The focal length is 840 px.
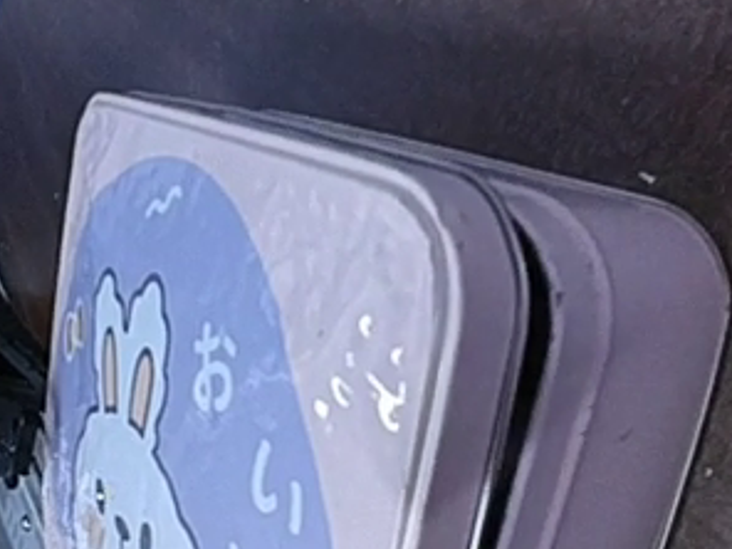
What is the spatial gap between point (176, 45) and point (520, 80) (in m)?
0.175

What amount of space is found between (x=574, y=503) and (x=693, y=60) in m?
0.089

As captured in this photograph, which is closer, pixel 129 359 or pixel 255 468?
pixel 255 468

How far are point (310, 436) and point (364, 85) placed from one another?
0.404 ft

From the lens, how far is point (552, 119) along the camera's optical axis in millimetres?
183

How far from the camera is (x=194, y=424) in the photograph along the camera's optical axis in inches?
6.69

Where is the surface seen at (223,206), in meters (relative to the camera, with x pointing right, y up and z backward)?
(-0.028, 0.013, -0.162)

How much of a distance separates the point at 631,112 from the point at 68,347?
0.171 meters

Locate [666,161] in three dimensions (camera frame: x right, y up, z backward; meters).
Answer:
(0.061, 0.022, -0.161)

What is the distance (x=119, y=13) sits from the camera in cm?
35.8

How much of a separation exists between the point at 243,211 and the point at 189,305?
2.9 centimetres

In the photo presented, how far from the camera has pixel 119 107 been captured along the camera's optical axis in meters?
0.213

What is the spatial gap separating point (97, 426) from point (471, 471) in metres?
0.129

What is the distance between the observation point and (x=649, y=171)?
165mm

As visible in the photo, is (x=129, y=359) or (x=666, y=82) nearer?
(x=666, y=82)

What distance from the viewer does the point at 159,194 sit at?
0.187m

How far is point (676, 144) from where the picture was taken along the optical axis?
6.28 inches

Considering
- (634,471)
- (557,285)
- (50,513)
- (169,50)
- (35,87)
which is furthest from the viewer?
(35,87)

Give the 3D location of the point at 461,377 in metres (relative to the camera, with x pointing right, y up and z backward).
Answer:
(0.013, -0.014, -0.113)

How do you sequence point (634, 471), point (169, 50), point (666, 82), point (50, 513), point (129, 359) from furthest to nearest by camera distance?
point (169, 50) → point (50, 513) → point (129, 359) → point (666, 82) → point (634, 471)

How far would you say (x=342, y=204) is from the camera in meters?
0.135

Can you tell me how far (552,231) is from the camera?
121 mm
